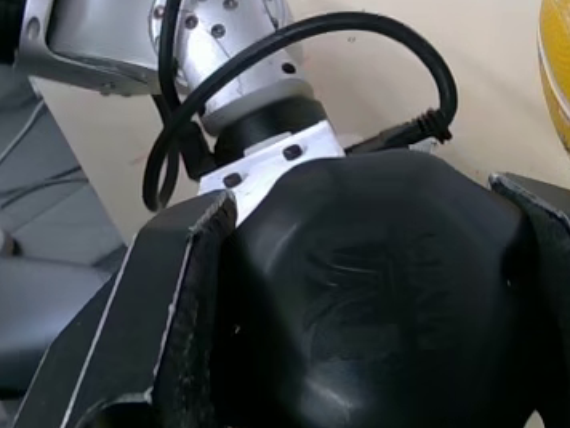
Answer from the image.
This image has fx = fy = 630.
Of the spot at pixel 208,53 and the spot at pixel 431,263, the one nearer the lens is the spot at pixel 431,263.
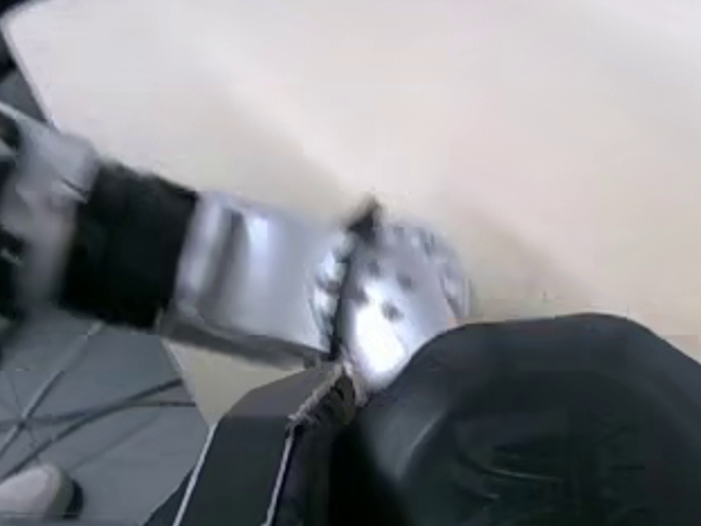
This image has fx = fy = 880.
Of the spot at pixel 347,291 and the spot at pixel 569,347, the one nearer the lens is the spot at pixel 569,347.
